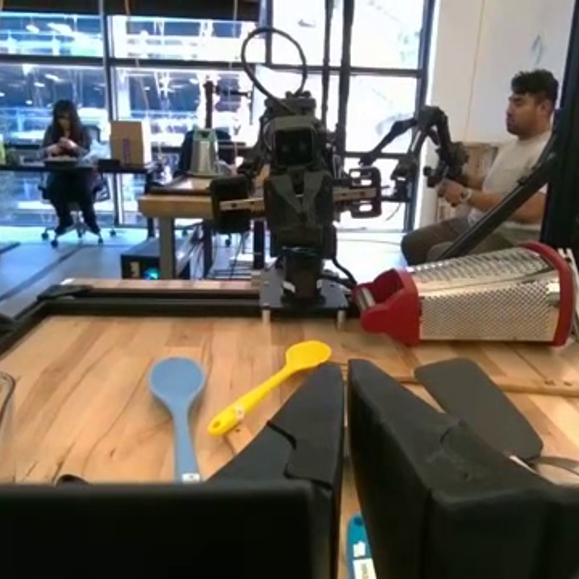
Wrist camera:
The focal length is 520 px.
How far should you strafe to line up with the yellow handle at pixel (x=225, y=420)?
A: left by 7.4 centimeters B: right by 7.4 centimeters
A
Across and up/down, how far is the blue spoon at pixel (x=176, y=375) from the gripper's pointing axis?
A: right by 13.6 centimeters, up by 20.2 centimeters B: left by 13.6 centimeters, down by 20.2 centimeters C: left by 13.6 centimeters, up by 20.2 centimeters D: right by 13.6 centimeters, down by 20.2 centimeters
B
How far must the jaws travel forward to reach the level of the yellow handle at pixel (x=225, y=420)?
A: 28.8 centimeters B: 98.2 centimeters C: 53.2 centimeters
A
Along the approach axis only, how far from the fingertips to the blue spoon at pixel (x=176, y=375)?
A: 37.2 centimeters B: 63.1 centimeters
A
